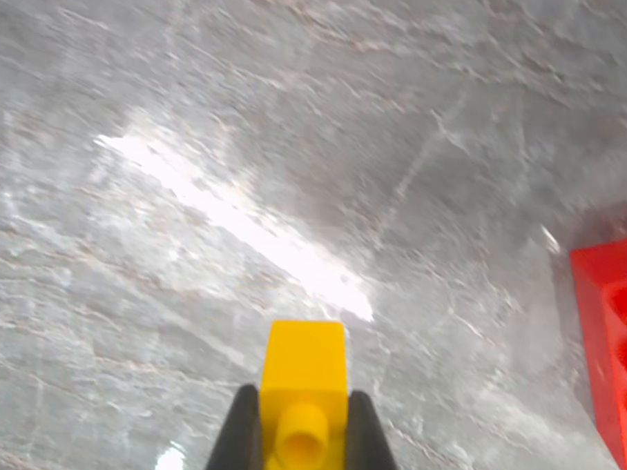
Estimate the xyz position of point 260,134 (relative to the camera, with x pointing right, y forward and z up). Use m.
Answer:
(-0.015, 0.132, 0.028)

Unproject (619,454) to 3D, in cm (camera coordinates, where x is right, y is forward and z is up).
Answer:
(9.0, 15.3, -5.8)

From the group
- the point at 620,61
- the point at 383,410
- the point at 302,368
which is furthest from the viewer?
the point at 383,410

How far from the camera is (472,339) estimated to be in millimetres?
157

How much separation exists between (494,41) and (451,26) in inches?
0.47

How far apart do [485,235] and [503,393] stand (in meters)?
0.053

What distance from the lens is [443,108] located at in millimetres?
128

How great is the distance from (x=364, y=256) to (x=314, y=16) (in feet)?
0.223

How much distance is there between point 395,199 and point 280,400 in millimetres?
66

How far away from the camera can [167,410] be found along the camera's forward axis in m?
0.173

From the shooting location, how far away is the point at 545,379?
162 millimetres

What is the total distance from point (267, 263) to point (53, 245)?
6.9cm

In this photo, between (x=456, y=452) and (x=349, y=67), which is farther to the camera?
(x=456, y=452)

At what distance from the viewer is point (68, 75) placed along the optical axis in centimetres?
12.7

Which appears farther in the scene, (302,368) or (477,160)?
(477,160)

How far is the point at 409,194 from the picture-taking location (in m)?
0.138

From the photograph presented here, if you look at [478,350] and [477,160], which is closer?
[477,160]

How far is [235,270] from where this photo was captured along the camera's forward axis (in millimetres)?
150

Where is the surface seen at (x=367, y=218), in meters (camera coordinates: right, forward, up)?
(0.016, 0.142, 0.006)

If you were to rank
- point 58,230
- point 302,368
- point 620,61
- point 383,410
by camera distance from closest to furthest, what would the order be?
point 302,368 → point 620,61 → point 58,230 → point 383,410

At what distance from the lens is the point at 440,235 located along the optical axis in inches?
5.63

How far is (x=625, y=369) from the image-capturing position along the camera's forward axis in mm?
139

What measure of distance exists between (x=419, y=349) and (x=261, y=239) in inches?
2.41
